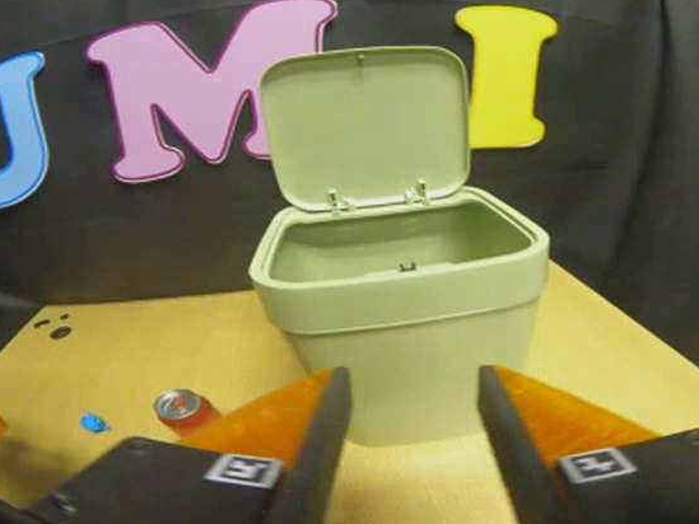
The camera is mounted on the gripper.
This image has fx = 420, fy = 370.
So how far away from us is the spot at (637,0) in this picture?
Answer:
43.2cm or so.
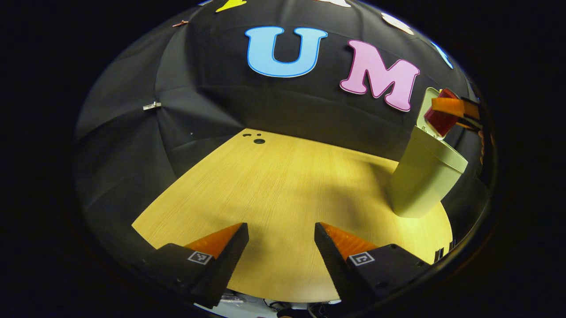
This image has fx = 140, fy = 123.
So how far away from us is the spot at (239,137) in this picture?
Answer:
68.6cm or so.
